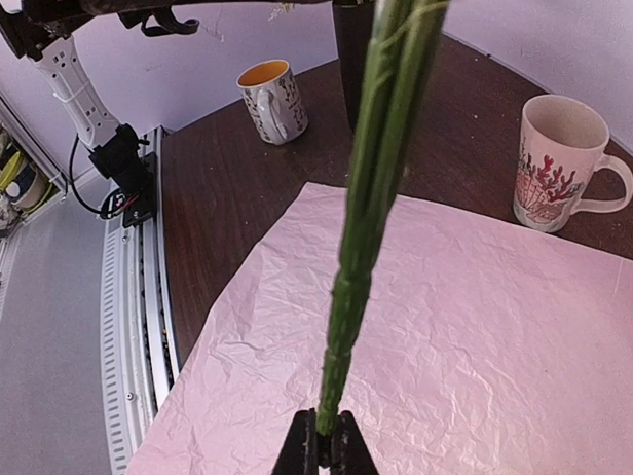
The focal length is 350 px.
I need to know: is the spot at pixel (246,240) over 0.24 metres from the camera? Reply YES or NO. YES
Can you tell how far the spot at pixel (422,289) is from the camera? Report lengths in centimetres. Approximately 35.1 centimetres.
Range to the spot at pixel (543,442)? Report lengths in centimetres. It's about 22.8 centimetres away.
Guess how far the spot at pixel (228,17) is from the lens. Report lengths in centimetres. The camera is 62.4 centimetres from the spot at pixel (228,17).
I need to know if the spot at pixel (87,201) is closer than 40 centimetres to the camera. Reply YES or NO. NO
